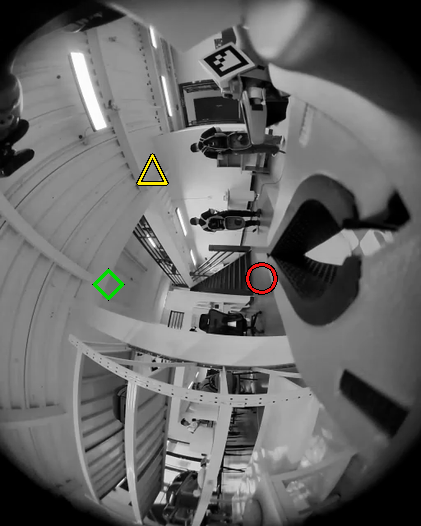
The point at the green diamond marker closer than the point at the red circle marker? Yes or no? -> no
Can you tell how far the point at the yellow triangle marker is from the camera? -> 8.3 ft
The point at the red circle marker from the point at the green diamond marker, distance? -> 18.6 ft
